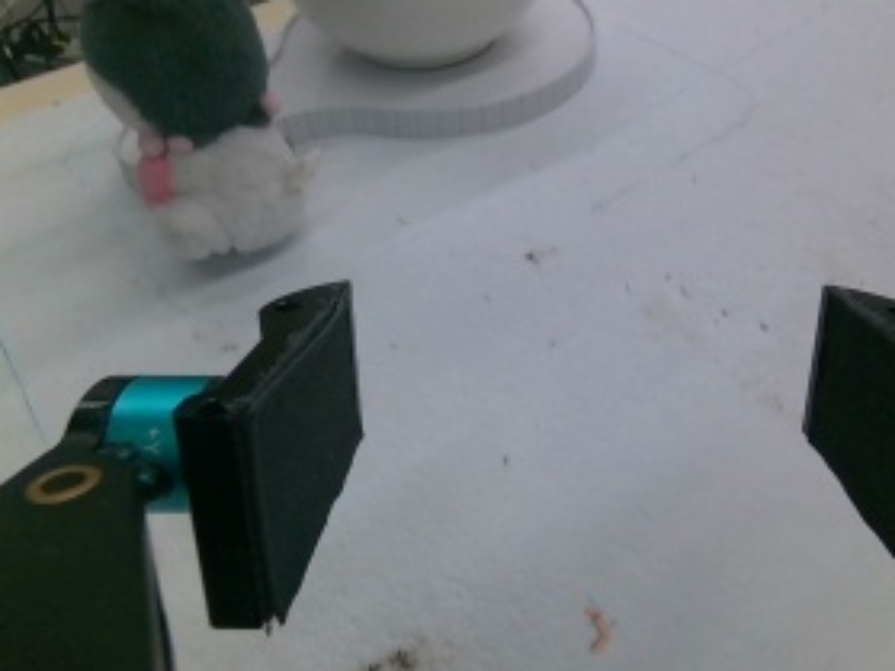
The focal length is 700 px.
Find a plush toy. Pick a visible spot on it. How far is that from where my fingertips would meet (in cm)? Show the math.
Where the fingertips would meet: pixel (576, 341), depth ≈ 11.4 cm
Plush toy: pixel (174, 56), depth ≈ 22.1 cm
Ahead = object depth - fingertip depth = 22.1 - 11.4 = 10.7 cm
Right of the fingertips ≈ -11.9 cm
Down from the fingertips ≈ -8.4 cm
Total distance = sqrt(ahead^2 + right^2 + down^2) = sqrt(10.7^2 + (-11.9)^2 + (-8.4)^2) = 18.1 cm
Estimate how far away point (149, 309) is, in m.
0.253
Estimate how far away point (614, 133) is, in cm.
32.6
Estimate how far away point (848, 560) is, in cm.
18.8
